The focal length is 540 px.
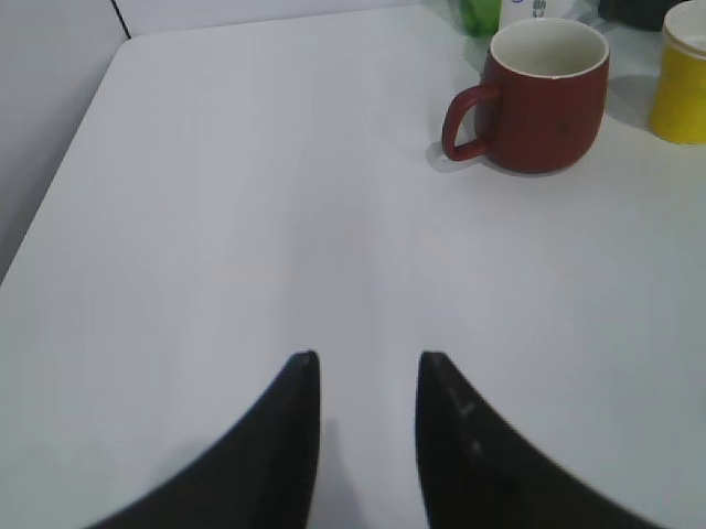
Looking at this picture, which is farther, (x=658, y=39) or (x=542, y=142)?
(x=658, y=39)

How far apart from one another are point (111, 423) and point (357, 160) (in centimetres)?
25.4

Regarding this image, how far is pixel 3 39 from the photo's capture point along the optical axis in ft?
1.505

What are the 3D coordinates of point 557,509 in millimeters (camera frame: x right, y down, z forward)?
(24, 31, 64)

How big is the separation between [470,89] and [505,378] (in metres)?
0.195

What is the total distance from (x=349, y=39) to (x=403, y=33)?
56mm

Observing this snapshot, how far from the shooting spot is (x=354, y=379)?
1.011 feet

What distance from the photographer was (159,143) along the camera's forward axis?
1.556 feet

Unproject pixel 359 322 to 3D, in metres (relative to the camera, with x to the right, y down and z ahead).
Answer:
(0.004, 0.047, 0.333)

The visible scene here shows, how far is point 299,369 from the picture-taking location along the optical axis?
0.106 meters

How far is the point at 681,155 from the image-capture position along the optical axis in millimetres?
401

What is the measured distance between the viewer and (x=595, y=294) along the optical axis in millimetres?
329

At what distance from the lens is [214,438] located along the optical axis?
0.966ft

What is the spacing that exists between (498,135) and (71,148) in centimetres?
36.3

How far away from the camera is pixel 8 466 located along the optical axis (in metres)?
0.295

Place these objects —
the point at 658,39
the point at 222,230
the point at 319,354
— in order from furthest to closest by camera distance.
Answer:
the point at 658,39 > the point at 222,230 > the point at 319,354

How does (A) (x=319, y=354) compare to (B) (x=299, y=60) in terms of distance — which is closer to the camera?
(A) (x=319, y=354)

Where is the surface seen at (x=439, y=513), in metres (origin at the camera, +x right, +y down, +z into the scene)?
(0.015, 0.047, 0.095)

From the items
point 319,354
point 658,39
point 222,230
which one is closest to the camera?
point 319,354

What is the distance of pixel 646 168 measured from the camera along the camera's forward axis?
396 millimetres

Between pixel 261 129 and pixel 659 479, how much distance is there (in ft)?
1.235

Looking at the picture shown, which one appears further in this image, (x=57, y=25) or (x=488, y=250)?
(x=57, y=25)

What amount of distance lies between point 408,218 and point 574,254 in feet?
0.365
